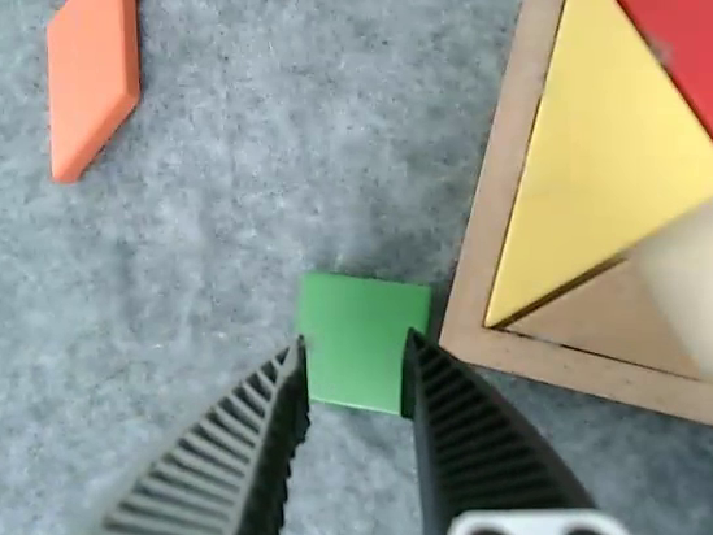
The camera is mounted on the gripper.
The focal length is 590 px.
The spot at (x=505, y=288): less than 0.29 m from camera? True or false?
true

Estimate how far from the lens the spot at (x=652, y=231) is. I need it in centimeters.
14.3 cm

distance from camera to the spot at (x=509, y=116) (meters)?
0.153 m

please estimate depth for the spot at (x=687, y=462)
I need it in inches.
5.9 in

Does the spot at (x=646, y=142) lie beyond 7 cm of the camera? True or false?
true

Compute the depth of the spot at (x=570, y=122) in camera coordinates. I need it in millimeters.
148 mm

